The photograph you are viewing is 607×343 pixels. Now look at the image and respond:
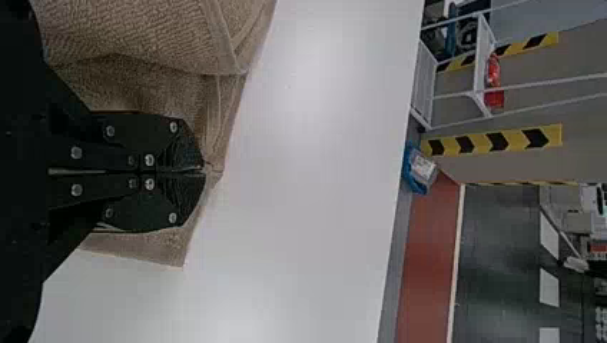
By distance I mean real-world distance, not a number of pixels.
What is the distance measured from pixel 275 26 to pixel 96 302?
258 millimetres

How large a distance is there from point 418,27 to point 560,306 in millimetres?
8582

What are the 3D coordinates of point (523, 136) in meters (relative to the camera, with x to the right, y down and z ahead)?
(1.233, -0.194, 1.766)

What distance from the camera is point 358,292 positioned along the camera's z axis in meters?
0.358

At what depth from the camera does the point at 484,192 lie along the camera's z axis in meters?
3.303

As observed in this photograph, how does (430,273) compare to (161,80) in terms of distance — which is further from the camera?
(430,273)

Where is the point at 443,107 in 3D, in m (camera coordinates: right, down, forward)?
(0.934, -0.433, 2.146)

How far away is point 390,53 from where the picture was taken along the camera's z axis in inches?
16.78

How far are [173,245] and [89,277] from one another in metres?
0.051

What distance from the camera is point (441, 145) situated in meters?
2.112

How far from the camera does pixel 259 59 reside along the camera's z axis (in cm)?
27.6

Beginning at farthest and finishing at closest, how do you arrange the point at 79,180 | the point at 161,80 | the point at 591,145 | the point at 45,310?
the point at 591,145, the point at 161,80, the point at 45,310, the point at 79,180

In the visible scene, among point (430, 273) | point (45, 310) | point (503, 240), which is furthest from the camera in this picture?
point (503, 240)

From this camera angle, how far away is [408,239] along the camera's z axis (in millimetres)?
2090

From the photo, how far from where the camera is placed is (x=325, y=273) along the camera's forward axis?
324 mm

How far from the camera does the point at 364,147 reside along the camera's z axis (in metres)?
0.378

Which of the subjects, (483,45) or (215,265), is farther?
(483,45)

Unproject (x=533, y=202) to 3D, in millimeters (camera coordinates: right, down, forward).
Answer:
(3734, 532, 5109)

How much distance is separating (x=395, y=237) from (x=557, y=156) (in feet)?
3.487

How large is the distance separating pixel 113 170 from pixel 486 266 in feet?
12.540

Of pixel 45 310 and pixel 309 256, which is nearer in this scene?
pixel 45 310

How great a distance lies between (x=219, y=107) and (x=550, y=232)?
774.4cm

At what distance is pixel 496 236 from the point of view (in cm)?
355.8
